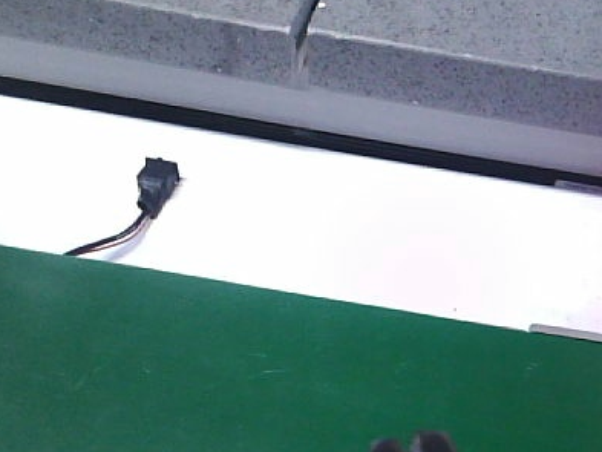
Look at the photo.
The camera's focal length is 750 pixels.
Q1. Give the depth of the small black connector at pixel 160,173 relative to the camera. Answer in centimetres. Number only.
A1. 47.7

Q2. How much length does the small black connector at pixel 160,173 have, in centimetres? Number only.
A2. 3.4

